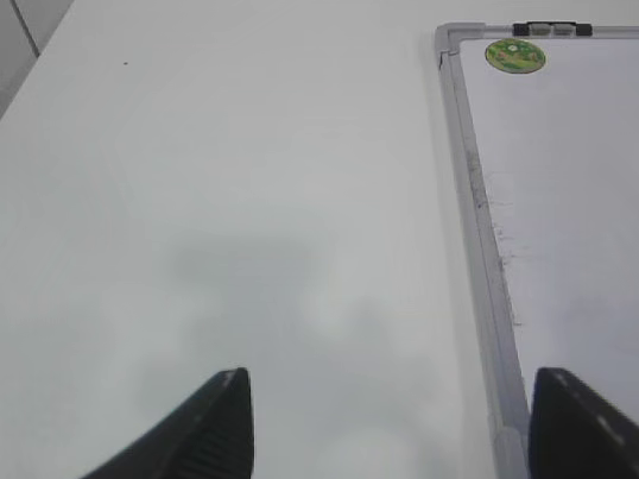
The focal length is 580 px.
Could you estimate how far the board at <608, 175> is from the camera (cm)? 44cm
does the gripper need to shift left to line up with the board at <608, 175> no
